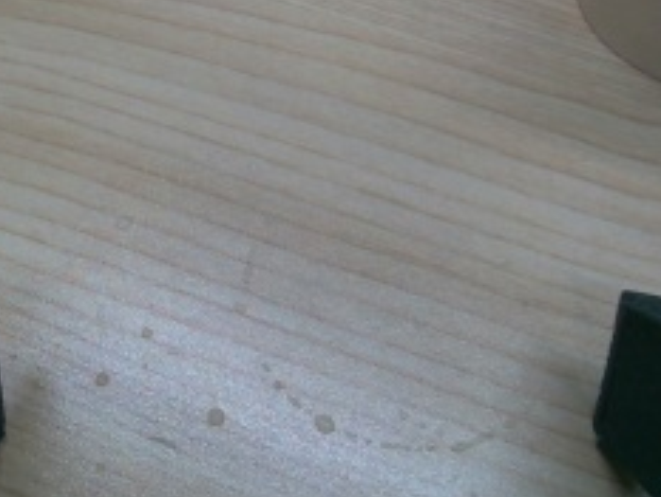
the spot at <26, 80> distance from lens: 4.8 inches.
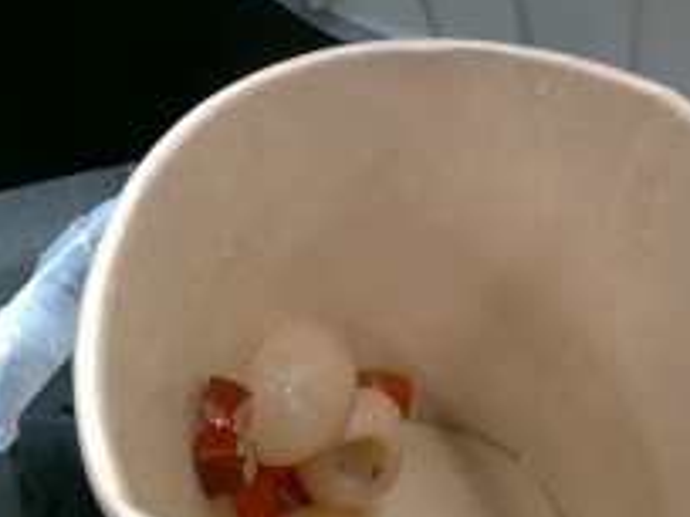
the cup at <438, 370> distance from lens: 6.3 inches.
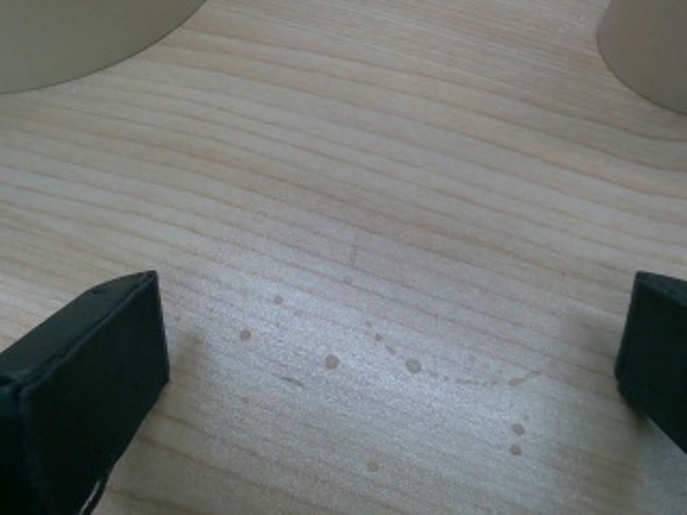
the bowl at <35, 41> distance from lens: 4.9 inches.
